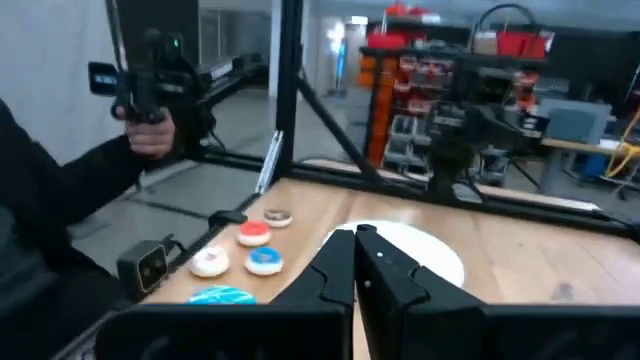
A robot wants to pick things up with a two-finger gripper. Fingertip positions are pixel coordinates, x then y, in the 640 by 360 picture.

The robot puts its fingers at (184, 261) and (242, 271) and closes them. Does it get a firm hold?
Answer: No

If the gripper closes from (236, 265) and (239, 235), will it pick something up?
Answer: No

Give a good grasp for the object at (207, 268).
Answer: [[194, 284], [228, 250]]

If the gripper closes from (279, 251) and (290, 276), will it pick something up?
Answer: No

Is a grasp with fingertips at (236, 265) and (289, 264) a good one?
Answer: Yes

